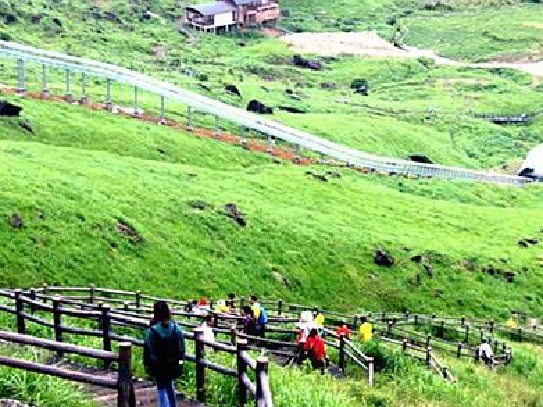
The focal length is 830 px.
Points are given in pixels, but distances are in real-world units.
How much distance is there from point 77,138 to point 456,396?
4741 cm

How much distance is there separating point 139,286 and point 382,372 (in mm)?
18484

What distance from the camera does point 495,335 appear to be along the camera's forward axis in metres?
46.6

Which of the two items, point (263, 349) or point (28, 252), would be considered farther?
point (28, 252)

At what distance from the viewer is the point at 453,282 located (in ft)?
178

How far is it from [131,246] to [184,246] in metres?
3.54

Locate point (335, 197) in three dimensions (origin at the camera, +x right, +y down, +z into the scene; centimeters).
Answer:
(500, -43, 6533)

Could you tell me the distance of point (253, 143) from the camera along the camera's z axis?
3112 inches

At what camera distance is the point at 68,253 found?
40.5 metres

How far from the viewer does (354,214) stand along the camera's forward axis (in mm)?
61669

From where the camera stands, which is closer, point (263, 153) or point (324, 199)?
point (324, 199)

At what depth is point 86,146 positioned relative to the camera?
210 feet

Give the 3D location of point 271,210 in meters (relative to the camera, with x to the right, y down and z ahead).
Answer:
(0.00, 0.46, 55.29)

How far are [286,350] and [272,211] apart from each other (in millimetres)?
31323

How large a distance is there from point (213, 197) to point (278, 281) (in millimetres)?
9200

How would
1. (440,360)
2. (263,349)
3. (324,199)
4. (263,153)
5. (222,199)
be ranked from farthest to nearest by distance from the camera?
(263,153) > (324,199) > (222,199) > (440,360) > (263,349)

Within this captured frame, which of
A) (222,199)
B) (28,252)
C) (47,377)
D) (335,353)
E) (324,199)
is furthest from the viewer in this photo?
(324,199)

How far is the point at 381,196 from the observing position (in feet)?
230

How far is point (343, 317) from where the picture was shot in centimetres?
4042

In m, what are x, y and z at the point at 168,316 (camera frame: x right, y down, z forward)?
(-1.69, 1.85, 13.59)

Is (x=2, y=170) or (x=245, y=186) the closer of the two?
(x=2, y=170)

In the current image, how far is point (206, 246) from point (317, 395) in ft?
109

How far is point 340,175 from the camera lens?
243 feet
